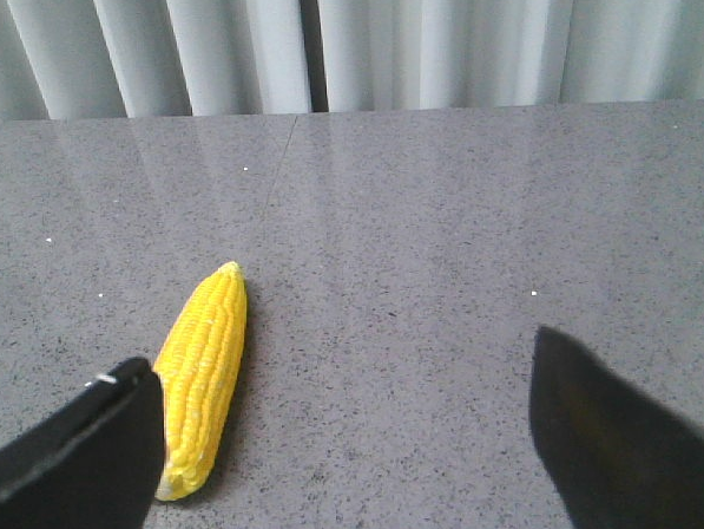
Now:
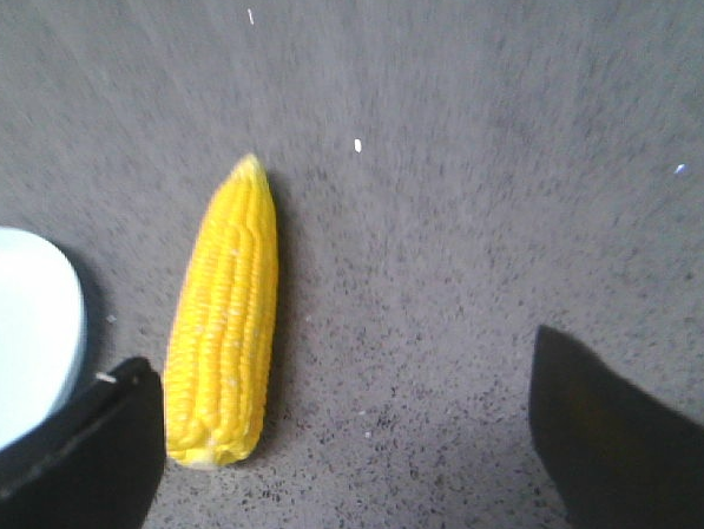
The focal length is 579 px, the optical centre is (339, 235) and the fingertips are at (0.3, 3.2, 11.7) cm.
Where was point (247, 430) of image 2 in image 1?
[201, 457]
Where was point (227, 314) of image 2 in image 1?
[198, 364]
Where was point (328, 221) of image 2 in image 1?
[289, 319]
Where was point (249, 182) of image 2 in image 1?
[229, 277]
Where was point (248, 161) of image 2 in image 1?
[230, 263]
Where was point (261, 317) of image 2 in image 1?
[225, 374]
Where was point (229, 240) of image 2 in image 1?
[207, 313]
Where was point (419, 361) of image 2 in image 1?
[353, 431]
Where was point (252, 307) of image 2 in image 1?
[219, 364]
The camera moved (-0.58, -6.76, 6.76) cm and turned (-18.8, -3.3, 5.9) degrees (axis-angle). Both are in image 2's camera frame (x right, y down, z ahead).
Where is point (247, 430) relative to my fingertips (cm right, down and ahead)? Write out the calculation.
In image 1: (201, 457)
Lens distortion: small
Without the rotation = (201, 457) rotated by (18.8, 3.3, -5.9) degrees = (256, 266)
Parallax in y = 266 - 430 = -164 px
Pixels from centre = 266 - 235 = 31 px
Depth = (focal length × move down - pixels from centre × move ahead) / parallax = (579 × (-6.76) - 31 × 6.76) / (-164) = (-3914.04 - 209.56) / (-164) = -4123.6 / (-164) = 25.1 cm
Right of the camera = (x - centre x) × depth / focal length = (247 - 339) × 25.1 / 579 = -4.0 cm
Down from the camera = (y - centre y) × depth / focal length = (430 - 235) × 25.1 / 579 = 8.5 cm
Offset = (right, down, depth) - fingertips = (-4.0, 8.5, 25.1) - (0.3, 3.2, 11.7) = (-4.3, 5.3, 13.4) cm
Between the fingers? no
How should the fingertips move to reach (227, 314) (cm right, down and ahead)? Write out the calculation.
In image 1: (198, 364)
Lens distortion: small
Without the rotation = (198, 364) rotated by (18.8, 3.3, -5.9) degrees = (240, 183)
Parallax in y = 183 - 314 = -131 px
Pixels from centre = 183 - 235 = -52 px
Depth = (focal length × move down - pixels from centre × move ahead) / parallax = (579 × (-6.76) - (-52) × 6.76) / (-131) = (-3914.04 - (-351.52)) / (-131) = -3562.52 / (-131) = 27.2 cm
Right of the camera = (x - centre x) × depth / focal length = (227 - 339) × 27.2 / 579 = -5.3 cm
Down from the camera = (y - centre y) × depth / focal length = (314 - 235) × 27.2 / 579 = 3.7 cm
Offset = (right, down, depth) - fingertips = (-5.3, 3.7, 27.2) - (0.3, 3.2, 11.7) = (-5.6, 0.5, 15.5) cm
Between the fingers? no
